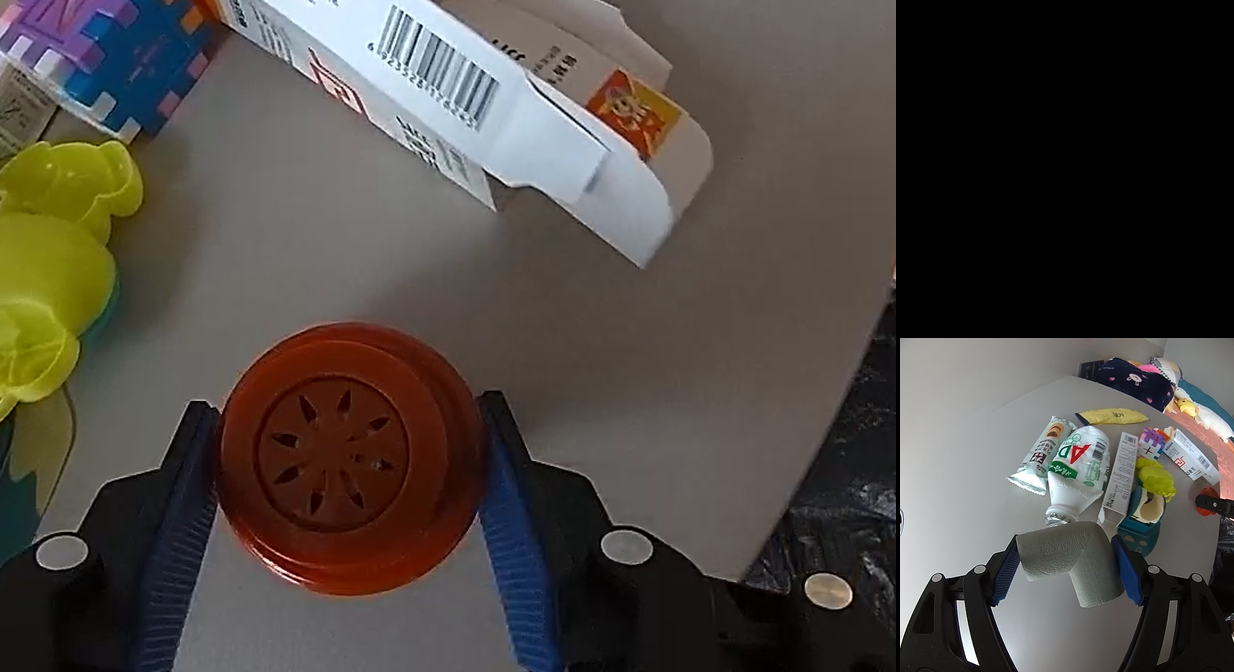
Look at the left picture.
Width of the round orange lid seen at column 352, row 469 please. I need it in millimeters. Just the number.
41
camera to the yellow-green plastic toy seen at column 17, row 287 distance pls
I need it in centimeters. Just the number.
14.1
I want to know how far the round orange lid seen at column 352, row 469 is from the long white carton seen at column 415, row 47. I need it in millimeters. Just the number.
70
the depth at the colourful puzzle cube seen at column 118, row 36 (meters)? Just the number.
0.155
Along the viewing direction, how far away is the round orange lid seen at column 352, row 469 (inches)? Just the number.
3.8
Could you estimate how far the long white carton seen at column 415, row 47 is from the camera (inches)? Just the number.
4.6
